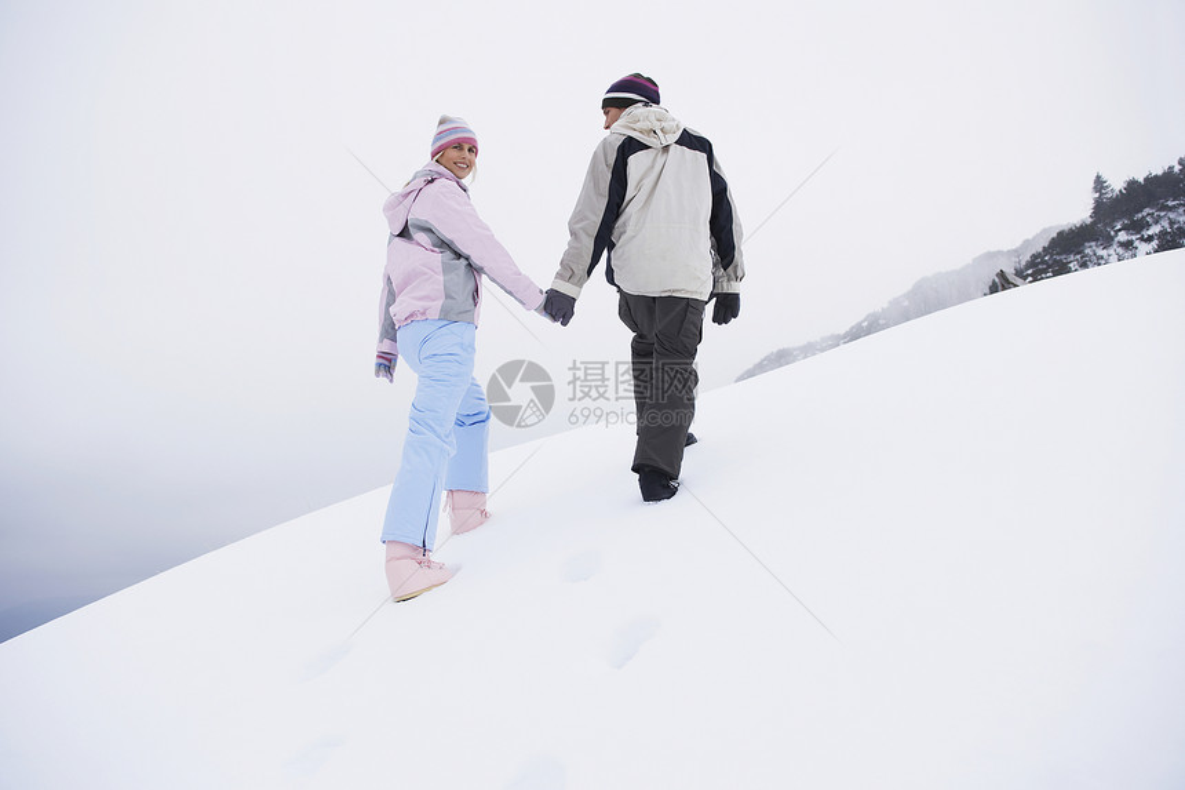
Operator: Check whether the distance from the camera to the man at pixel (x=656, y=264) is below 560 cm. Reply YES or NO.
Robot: YES
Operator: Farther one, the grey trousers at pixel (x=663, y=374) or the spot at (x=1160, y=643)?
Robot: the grey trousers at pixel (x=663, y=374)
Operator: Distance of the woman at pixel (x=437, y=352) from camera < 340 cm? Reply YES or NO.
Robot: YES
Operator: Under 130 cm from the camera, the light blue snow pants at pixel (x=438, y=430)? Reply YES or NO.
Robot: NO
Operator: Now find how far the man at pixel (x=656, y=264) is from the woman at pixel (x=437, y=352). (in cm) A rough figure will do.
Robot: 94 cm
